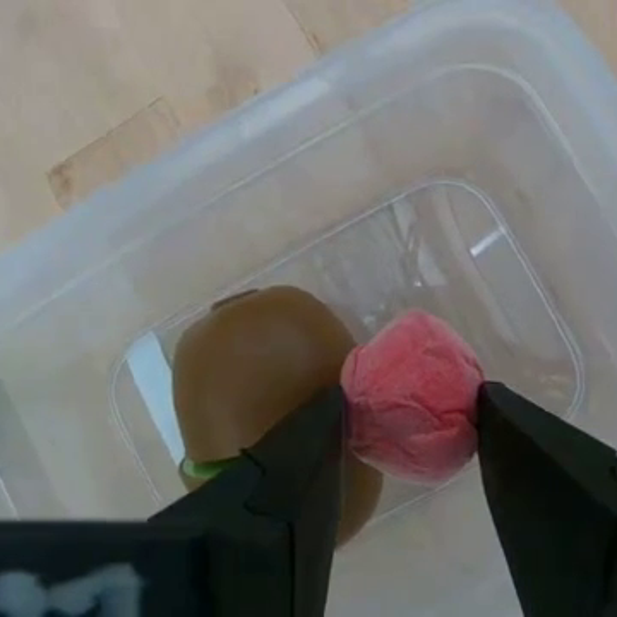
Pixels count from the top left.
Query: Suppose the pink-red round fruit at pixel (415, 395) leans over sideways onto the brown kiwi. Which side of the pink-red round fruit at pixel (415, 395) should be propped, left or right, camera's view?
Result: left
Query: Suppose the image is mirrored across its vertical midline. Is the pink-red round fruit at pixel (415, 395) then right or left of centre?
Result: left
